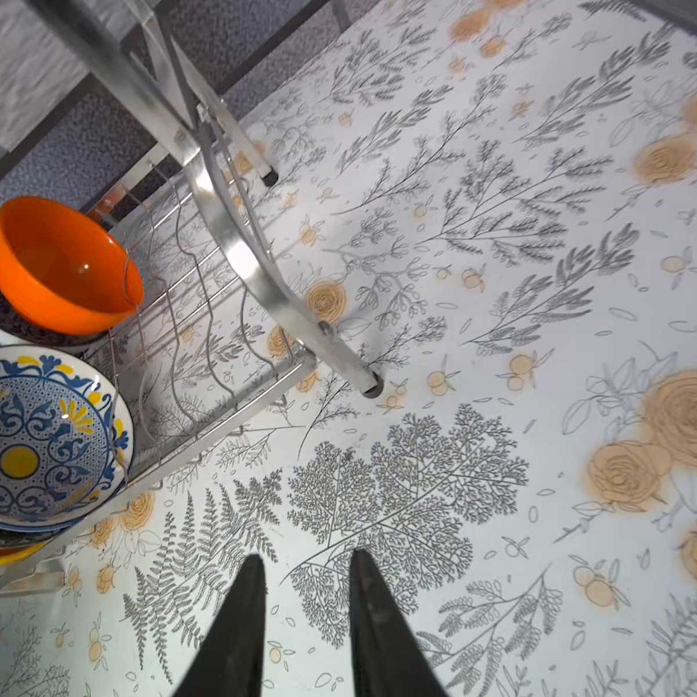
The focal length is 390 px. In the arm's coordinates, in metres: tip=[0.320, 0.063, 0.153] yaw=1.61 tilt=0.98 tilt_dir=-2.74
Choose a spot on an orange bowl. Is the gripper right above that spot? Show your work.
Orange bowl: pixel (89, 274)
Spot straight below the gripper: (427, 558)
Gap right in the image ≈ -0.249 m
Gap up in the image ≈ 0.203 m
Image right, in the arm's axes = (cos(yaw), sin(yaw)) = (cos(1.61), sin(1.61)) = (-0.039, 0.999)
Image up, in the arm's axes = (-sin(yaw), cos(yaw)) = (-0.999, -0.039)
Move = gap right × image right + gap up × image up = -0.249 × (-0.039, 0.999) + 0.203 × (-0.999, -0.039) = (-0.193, -0.257) m
Goal = tip + move = (0.320, 0.063) + (-0.193, -0.257) = (0.127, -0.194) m
Length of the move = √((-0.193)² + (-0.257)²) = 0.321 m
Lined up (within 0.02 m)? 0.321 ≥ 0.02, so no
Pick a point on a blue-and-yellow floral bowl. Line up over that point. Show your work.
Blue-and-yellow floral bowl: pixel (23, 424)
Spot straight below the gripper: (427, 558)
Gap right in the image ≈ -0.261 m
Gap up in the image ≈ 0.076 m
Image right, in the arm's axes = (cos(yaw), sin(yaw)) = (cos(1.61), sin(1.61)) = (-0.039, 0.999)
Image up, in the arm's axes = (-sin(yaw), cos(yaw)) = (-0.999, -0.039)
Move = gap right × image right + gap up × image up = -0.261 × (-0.039, 0.999) + 0.076 × (-0.999, -0.039) = (-0.066, -0.264) m
Goal = tip + move = (0.320, 0.063) + (-0.066, -0.264) = (0.254, -0.201) m
Length of the move = √((-0.066)² + (-0.264)²) = 0.272 m
Lined up before the move (within 0.02 m)? 0.272 ≥ 0.02, so no
